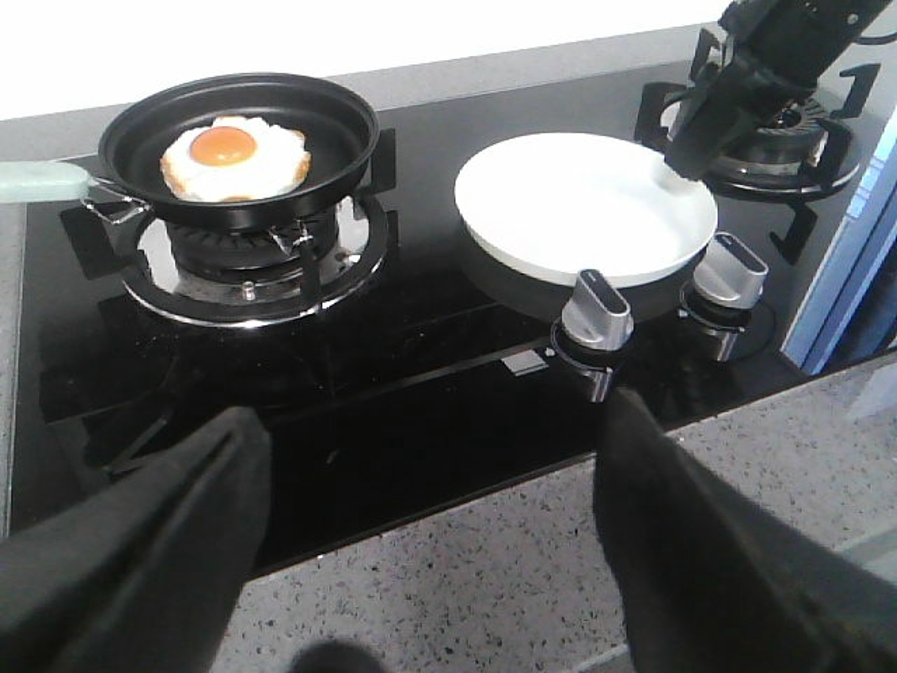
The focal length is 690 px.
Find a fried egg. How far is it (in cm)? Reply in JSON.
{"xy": [241, 157], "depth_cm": 42.1}
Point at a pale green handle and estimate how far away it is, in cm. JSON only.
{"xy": [25, 181], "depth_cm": 33.3}
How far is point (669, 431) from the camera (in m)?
0.364
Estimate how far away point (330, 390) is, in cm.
37.9
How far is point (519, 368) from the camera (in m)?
0.395
